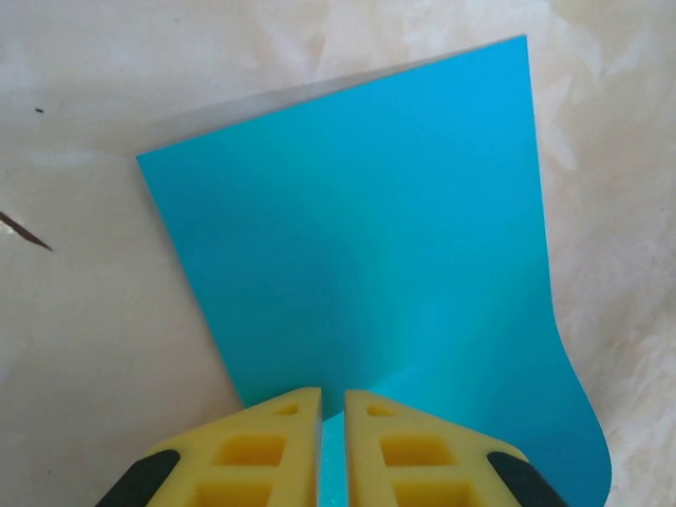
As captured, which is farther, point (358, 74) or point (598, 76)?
point (598, 76)

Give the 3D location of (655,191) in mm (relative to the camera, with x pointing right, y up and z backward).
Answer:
(111, 22, -140)

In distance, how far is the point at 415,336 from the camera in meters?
0.106

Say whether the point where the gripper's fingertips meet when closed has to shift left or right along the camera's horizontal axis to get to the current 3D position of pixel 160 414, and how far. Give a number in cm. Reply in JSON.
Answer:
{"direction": "left", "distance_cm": 3.4}

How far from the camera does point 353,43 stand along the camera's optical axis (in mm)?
81

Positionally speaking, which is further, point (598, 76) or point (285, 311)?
point (598, 76)

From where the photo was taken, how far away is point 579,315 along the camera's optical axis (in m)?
0.136

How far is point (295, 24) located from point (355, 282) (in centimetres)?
5.3

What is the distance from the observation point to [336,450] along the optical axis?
102 mm

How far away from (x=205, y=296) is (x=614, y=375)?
0.508 ft

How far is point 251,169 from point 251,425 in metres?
0.046

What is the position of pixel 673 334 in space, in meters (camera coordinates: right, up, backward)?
(0.140, -0.032, -0.168)

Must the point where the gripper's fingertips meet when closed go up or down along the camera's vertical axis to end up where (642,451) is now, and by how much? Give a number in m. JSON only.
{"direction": "down", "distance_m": 0.050}

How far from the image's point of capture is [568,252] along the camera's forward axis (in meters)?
0.126

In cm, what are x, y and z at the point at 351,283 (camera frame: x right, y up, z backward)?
(0.4, -0.6, -9.4)

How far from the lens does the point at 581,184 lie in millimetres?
122

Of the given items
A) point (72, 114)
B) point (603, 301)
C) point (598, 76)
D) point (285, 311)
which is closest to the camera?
point (72, 114)

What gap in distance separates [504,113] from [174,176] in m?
0.079

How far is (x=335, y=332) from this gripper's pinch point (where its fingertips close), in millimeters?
17

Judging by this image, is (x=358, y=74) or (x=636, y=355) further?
(x=636, y=355)

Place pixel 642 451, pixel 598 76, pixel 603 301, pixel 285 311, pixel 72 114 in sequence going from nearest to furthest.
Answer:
pixel 72 114 → pixel 285 311 → pixel 598 76 → pixel 603 301 → pixel 642 451

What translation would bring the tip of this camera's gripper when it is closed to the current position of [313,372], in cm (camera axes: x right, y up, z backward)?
(-0.5, 0.8, -0.1)

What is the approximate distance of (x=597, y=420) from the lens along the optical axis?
0.154m

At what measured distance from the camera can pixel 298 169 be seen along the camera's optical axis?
81 mm

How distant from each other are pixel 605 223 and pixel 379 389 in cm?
9.1

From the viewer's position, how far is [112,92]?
0.065 m

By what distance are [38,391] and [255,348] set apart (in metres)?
0.038
